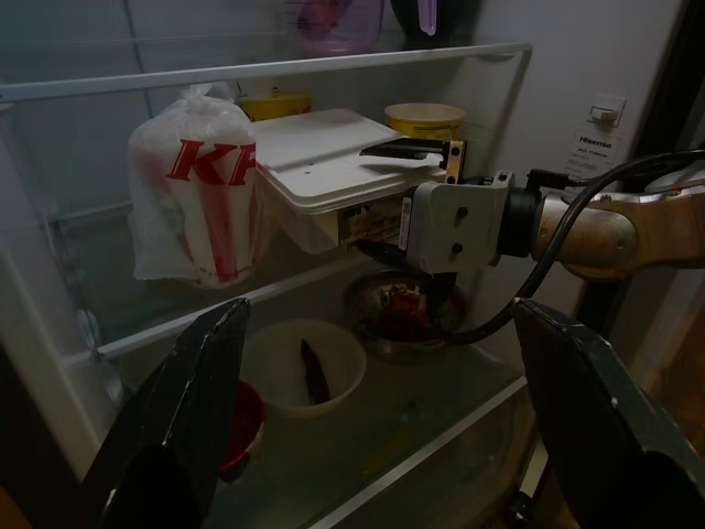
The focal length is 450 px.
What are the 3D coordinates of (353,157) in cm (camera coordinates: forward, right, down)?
(40.1, -0.3, -9.3)

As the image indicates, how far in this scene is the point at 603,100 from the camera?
428mm

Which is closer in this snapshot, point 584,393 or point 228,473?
point 584,393

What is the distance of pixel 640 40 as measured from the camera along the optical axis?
0.39 meters

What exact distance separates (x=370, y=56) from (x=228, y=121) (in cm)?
13.1

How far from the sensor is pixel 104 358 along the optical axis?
329 millimetres

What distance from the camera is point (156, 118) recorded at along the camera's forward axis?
13.03 inches

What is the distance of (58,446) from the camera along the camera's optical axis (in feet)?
0.69

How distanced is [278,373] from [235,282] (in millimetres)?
222

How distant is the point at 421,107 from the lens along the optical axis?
0.54 m

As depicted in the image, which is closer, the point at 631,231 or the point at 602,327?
the point at 631,231

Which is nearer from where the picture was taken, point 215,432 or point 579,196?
point 215,432

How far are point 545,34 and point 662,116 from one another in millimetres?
142

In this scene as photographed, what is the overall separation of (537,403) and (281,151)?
34.7 centimetres

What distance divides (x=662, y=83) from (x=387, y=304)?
0.42 metres

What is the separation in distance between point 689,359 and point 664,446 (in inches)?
18.83

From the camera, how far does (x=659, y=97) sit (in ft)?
1.29

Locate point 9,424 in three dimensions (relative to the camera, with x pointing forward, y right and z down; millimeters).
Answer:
(196, -153, 73)

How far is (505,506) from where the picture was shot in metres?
0.72

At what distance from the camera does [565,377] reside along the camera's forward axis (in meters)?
0.08

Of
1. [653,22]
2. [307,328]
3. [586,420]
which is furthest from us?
[307,328]

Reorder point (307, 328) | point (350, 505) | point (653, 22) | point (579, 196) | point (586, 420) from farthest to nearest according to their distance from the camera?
point (307, 328), point (350, 505), point (653, 22), point (579, 196), point (586, 420)

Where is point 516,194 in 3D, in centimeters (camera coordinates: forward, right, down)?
(29.2, 10.5, -4.3)
